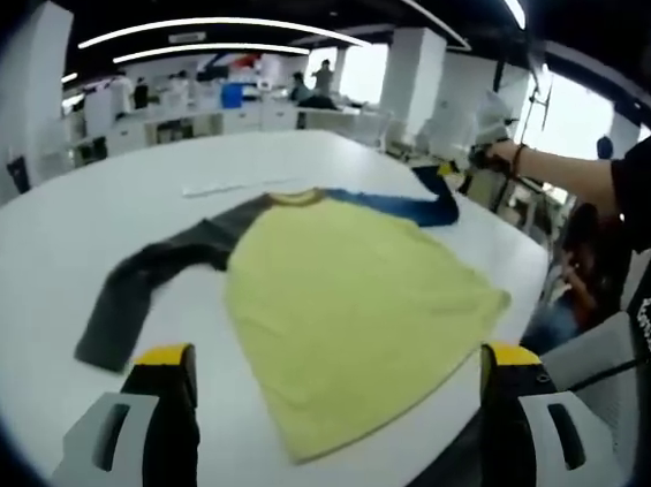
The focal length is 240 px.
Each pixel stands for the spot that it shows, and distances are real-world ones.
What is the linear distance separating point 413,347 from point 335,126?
10.027 feet

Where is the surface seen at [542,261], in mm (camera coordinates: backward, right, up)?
(-430, 536, -45)

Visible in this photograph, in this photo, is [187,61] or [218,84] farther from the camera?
[187,61]

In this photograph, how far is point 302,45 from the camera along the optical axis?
5.127 meters

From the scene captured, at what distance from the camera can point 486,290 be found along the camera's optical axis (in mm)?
325

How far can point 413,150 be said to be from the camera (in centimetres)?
336.2

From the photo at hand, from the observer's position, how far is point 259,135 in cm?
95.6

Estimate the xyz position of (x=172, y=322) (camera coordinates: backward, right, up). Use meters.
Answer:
(-0.225, -0.172, -0.088)

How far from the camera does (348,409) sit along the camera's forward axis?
180mm

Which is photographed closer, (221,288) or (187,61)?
(221,288)

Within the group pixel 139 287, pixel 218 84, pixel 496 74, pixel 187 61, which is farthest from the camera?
pixel 187 61

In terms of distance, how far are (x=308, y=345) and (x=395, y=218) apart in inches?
12.64

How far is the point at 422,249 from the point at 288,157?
514mm

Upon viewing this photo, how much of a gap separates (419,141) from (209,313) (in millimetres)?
3862

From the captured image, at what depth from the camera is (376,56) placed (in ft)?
14.031

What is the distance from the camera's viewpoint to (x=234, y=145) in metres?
0.797

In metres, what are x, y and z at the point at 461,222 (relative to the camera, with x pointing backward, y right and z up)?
(-0.518, 0.322, 0.050)

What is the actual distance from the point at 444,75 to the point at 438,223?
5192mm

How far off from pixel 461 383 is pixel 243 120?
7.984 feet

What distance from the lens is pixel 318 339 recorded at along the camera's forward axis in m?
0.241

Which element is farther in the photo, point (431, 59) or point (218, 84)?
point (431, 59)

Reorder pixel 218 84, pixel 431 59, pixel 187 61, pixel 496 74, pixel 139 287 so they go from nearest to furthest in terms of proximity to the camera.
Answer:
pixel 139 287
pixel 496 74
pixel 218 84
pixel 431 59
pixel 187 61

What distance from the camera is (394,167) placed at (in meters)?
0.793
